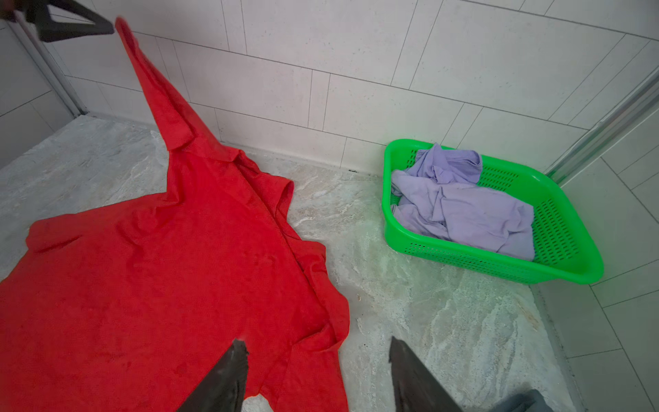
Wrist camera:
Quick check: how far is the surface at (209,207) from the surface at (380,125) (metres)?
about 0.409 m
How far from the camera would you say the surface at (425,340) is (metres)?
about 0.377 m
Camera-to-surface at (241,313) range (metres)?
about 0.372 m
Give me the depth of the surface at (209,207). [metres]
about 0.486 m
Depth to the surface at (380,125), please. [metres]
about 0.518 m
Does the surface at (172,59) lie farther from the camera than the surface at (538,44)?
yes
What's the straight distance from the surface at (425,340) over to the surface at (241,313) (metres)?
about 0.302 m
